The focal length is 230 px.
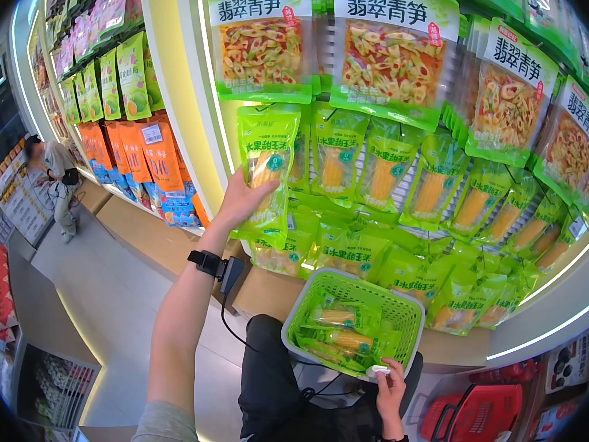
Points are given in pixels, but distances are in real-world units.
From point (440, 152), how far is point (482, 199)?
0.544 feet

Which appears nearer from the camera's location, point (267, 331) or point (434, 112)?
point (434, 112)

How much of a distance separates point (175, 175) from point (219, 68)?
1.283ft

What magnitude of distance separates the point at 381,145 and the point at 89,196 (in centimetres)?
192.9

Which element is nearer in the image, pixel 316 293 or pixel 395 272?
pixel 395 272

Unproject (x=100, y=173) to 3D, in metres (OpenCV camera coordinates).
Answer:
(-1.151, -0.269, 0.951)

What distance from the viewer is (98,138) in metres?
0.688

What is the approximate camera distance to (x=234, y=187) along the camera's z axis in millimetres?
403

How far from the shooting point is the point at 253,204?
39.4 centimetres

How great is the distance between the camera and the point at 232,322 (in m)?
1.081

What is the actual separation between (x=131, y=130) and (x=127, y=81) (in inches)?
8.51

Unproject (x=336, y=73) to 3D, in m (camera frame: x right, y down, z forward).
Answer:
(0.070, -0.241, 0.310)

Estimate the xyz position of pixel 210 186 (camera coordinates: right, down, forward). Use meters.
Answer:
(-0.241, -0.099, 0.618)

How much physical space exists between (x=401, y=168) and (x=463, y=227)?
0.252 metres

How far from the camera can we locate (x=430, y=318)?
24.19 inches

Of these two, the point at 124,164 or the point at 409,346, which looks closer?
the point at 409,346

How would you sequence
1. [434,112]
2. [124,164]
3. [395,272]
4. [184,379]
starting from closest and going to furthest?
[184,379] → [434,112] → [395,272] → [124,164]

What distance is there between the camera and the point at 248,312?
850 millimetres

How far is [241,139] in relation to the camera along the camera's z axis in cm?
42.4

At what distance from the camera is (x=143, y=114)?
44.2 centimetres

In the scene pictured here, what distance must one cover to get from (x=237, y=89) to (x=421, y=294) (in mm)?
754

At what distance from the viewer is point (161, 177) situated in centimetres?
62.9

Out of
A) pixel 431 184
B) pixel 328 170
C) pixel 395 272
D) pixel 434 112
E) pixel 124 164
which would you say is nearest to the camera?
pixel 434 112
